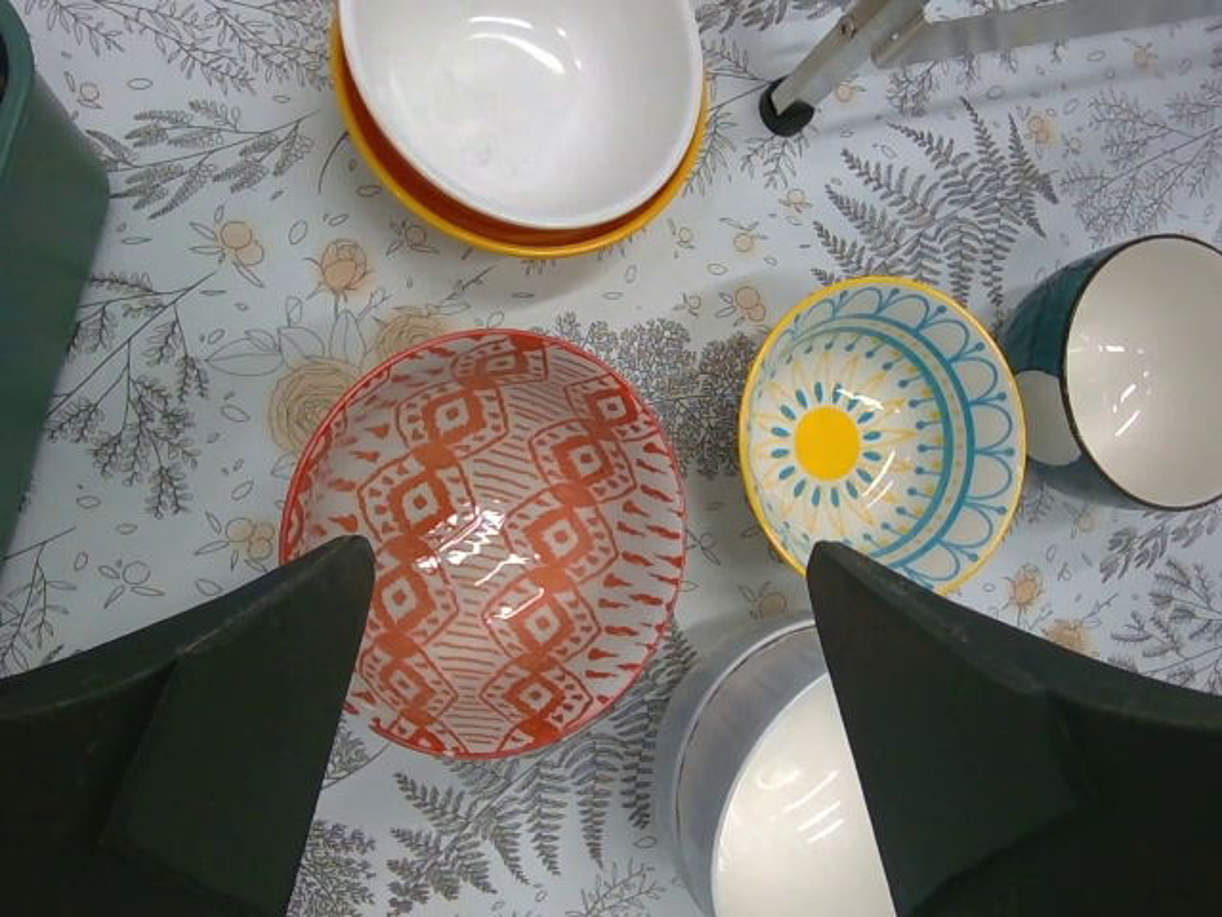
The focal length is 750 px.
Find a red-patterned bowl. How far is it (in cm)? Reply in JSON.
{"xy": [506, 476], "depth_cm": 25.0}
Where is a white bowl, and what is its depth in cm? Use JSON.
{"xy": [548, 113], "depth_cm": 27.8}
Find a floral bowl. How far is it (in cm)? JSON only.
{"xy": [881, 419], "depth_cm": 32.1}
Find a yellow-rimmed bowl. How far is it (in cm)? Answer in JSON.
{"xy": [499, 237], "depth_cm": 24.5}
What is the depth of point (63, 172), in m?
0.214
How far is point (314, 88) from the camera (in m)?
0.278
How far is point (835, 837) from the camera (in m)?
0.259
